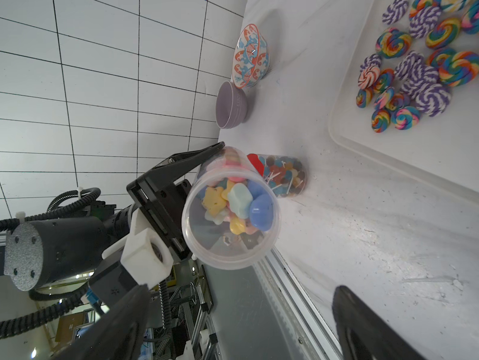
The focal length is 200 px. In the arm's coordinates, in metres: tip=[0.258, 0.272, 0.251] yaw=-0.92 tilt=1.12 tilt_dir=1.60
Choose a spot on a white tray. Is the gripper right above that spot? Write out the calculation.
White tray: pixel (470, 150)
Where the gripper would land: (432, 244)
Offset right in the picture ≈ 0.034 m
Offset up in the picture ≈ 0.088 m
Picture right, in the arm's axes = (cos(yaw), sin(yaw)) = (cos(-0.92), sin(-0.92)) = (0.606, -0.796)
Picture up, in the arm's axes = (-sin(yaw), cos(yaw)) = (0.796, 0.606)
Move = offset right * picture right + offset up * picture up = 0.034 * (0.606, -0.796) + 0.088 * (0.796, 0.606) = (0.091, 0.026) m
Target = tip + move = (0.258, 0.272) + (0.091, 0.026) = (0.349, 0.298) m
Length of the move = sqrt(0.091^2 + 0.026^2) = 0.095 m
Lined up (within 0.02 m)? 0.095 >= 0.02, so no
